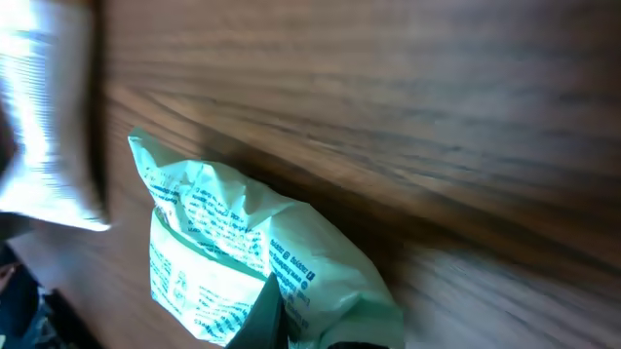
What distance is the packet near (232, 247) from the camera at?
10.0 centimeters

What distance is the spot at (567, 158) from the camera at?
7.4 centimeters

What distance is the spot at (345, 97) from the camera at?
10.2 centimeters

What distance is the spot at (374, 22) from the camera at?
9.0 centimeters

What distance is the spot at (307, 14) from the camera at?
10.1 centimeters

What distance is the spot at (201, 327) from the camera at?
11.3 centimeters

